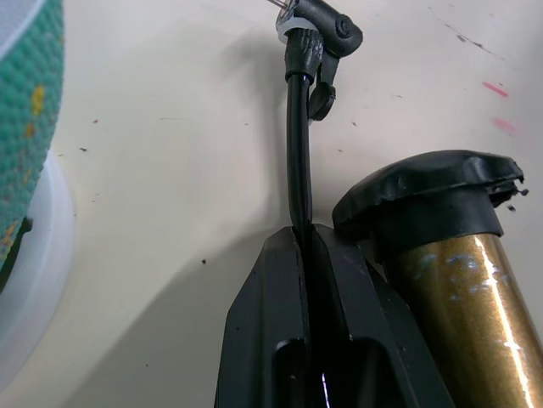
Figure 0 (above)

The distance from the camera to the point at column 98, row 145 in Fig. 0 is 110 mm.
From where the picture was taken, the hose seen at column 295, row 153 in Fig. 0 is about 100 mm away.
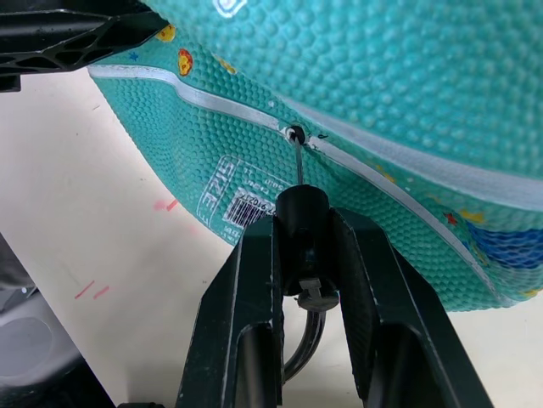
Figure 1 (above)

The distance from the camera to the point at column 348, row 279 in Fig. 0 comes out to 66 mm.
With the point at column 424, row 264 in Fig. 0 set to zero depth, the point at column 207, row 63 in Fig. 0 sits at 55 mm.
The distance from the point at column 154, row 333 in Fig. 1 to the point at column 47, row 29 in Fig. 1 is 193 mm.
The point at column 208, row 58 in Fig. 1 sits 117 mm from the camera.
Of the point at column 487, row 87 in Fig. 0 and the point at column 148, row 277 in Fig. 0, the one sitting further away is the point at column 487, row 87 in Fig. 0.
